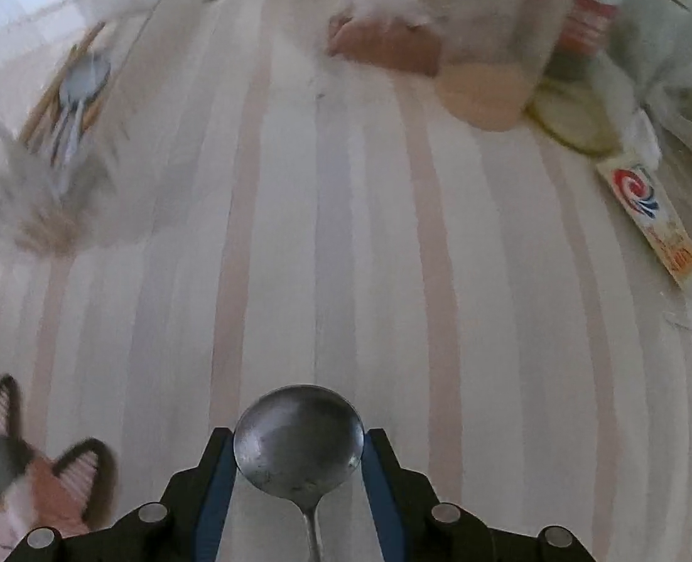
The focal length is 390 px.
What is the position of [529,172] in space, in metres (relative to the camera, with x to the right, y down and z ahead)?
(0.100, -0.061, 0.188)

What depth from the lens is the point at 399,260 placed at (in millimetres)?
162

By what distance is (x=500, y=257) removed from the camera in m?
0.17

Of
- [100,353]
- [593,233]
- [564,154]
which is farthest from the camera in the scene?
[564,154]

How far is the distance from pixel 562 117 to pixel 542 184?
55mm

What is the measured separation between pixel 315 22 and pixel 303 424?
26.5 cm

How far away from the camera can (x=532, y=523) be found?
12.1cm

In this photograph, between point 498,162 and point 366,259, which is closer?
point 366,259

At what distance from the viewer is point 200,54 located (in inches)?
8.65

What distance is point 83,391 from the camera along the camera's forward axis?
0.13 m

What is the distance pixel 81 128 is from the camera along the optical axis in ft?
0.63

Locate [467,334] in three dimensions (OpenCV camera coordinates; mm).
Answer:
(50, 20, 151)

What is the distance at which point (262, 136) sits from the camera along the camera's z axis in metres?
0.19

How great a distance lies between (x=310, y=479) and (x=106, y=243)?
143mm

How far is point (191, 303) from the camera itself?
151 millimetres

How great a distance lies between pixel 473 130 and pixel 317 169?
3.60 inches

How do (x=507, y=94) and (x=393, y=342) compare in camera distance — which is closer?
(x=393, y=342)

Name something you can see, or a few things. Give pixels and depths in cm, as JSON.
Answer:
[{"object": "round spoon", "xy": [299, 451], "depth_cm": 11.5}, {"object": "striped worktop", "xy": [489, 322], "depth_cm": 15.3}]
